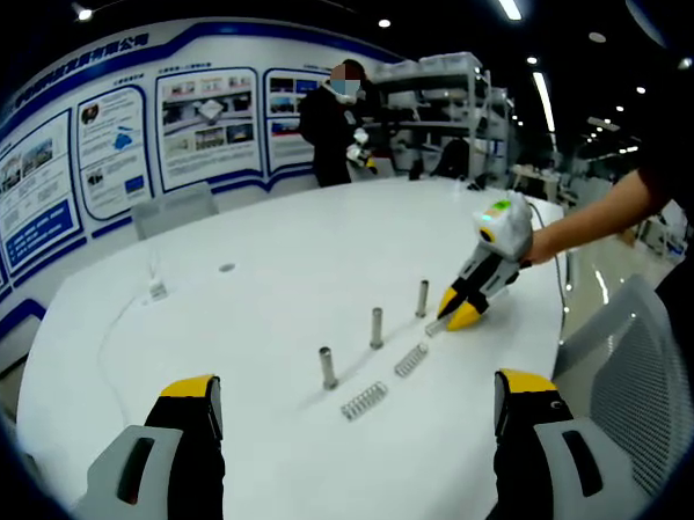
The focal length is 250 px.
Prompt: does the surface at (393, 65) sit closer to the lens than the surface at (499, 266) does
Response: no

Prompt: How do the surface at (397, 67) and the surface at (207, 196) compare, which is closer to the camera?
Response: the surface at (207, 196)

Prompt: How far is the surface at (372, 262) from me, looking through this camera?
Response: 50.7 cm

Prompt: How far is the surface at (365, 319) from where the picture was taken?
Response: 35.0 cm

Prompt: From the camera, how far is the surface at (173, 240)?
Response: 71.6 cm

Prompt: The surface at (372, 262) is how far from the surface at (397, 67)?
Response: 272.2 cm

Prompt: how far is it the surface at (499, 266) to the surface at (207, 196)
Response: 118.5 cm

